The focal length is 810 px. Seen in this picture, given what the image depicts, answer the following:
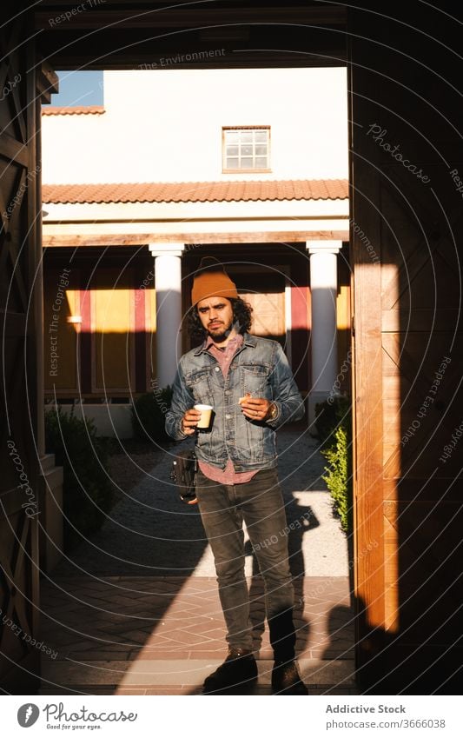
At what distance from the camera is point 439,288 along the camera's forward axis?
4246 mm

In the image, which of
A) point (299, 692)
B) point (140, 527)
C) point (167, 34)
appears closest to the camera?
point (299, 692)

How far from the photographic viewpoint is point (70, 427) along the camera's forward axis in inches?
304

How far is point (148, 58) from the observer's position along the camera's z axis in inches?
211

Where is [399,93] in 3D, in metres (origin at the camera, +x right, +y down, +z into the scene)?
(0.88, -1.45, 4.27)

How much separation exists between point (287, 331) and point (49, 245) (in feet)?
17.8

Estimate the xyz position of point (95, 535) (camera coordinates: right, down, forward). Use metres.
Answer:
(-1.39, 1.71, 8.31)

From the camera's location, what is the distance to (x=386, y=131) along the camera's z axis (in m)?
4.27

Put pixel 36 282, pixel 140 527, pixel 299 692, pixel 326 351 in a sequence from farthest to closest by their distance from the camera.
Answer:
1. pixel 326 351
2. pixel 140 527
3. pixel 36 282
4. pixel 299 692

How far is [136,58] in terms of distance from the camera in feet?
17.7

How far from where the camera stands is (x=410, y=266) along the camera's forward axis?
427 cm

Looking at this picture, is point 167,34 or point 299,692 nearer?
point 299,692

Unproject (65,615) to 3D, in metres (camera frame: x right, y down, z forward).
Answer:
(-1.19, 1.76, 5.81)

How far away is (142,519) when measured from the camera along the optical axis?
9.21 meters

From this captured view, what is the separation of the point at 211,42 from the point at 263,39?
1.09ft

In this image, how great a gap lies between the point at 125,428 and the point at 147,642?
1068 centimetres

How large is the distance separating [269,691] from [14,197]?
115 inches

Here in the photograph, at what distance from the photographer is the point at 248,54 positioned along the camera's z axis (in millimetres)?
5410

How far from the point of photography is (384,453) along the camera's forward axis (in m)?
4.28

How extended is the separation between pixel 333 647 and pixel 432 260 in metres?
2.46

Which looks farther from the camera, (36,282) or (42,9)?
(36,282)

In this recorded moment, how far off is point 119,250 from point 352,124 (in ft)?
46.0

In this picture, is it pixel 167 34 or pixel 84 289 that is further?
pixel 84 289
